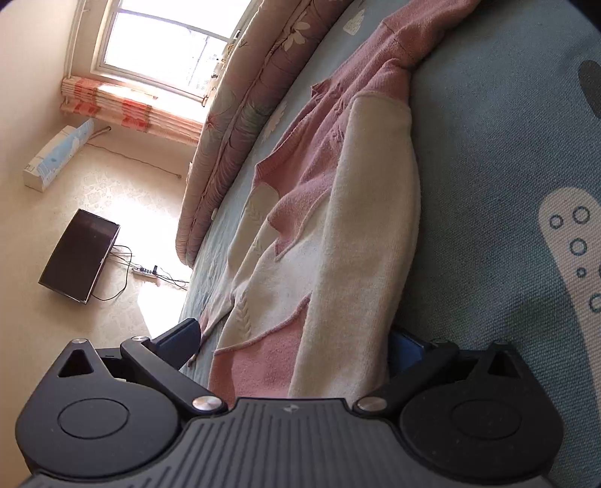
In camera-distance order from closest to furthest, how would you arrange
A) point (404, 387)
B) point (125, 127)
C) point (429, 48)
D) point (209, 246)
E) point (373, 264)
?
point (404, 387)
point (373, 264)
point (429, 48)
point (209, 246)
point (125, 127)

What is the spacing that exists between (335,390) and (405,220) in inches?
4.01

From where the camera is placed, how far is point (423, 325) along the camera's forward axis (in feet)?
0.444

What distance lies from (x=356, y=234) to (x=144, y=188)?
270.6 cm

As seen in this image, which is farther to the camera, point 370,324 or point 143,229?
point 143,229

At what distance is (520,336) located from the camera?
0.084 meters

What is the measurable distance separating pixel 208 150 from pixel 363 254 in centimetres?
104.1

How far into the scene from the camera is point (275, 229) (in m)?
0.378

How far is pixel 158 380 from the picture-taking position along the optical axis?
63 mm

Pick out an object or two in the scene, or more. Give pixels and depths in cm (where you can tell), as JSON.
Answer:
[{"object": "sweater", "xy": [338, 233], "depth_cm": 15.4}, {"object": "dark screen", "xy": [79, 255], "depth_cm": 162.6}, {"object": "rolled floral quilt", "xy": [240, 113], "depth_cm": 88.0}, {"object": "bright window", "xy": [165, 49]}, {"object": "power strip", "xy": [145, 272], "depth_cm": 194.3}]

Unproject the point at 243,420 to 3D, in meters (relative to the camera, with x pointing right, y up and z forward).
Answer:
(-0.010, -0.034, 0.051)

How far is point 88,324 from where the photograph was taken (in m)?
1.534

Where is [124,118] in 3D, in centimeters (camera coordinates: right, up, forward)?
(-170.0, 143.2, 223.5)

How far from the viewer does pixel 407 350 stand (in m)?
0.100

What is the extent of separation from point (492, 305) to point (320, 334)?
88mm

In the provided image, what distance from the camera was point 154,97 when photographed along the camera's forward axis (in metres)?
2.158

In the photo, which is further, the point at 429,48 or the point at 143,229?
the point at 143,229

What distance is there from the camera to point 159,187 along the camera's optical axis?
8.048ft
